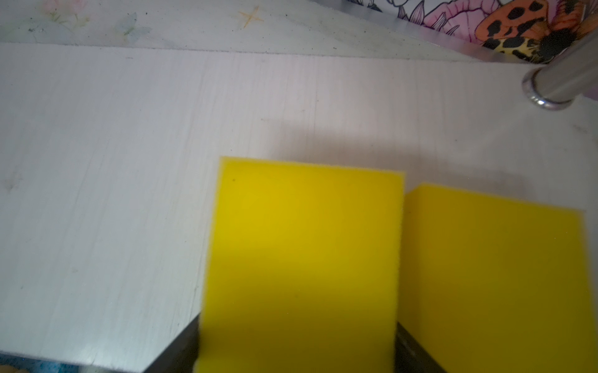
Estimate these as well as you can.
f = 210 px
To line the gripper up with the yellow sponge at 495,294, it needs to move 9cm right.
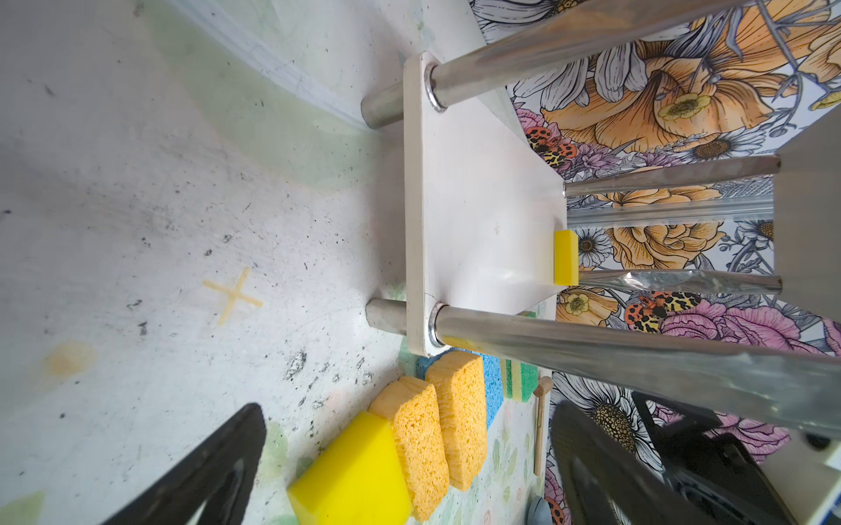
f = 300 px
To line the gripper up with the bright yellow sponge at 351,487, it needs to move 4cm left.
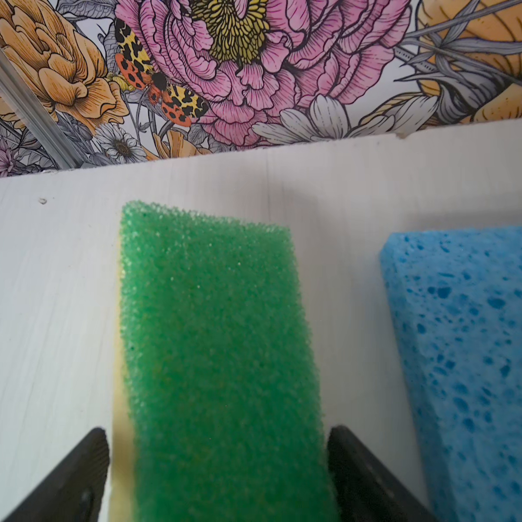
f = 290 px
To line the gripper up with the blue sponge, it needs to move 10cm right.
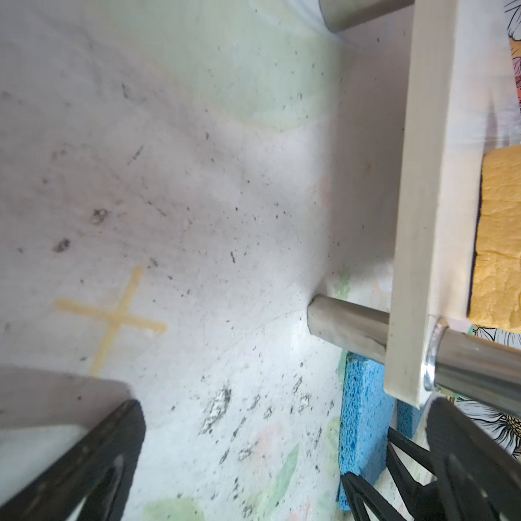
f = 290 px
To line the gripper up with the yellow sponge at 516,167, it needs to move 13cm right.
